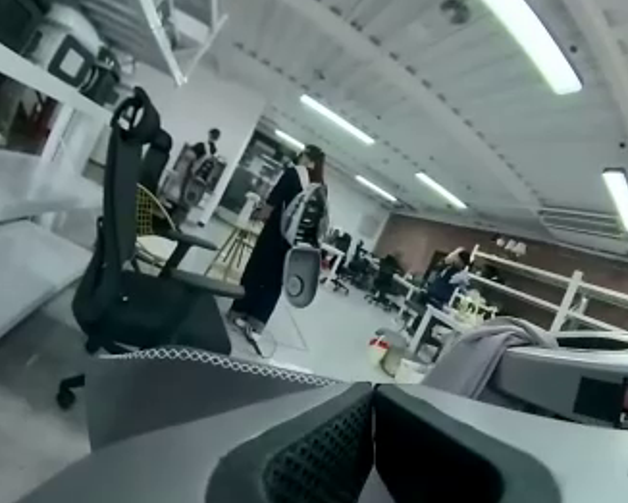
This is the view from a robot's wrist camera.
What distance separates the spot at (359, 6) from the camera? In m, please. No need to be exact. 2.09 meters
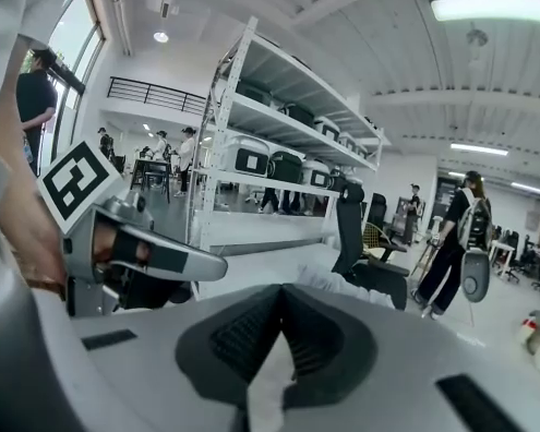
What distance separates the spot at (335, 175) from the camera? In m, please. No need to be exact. 1.58 meters
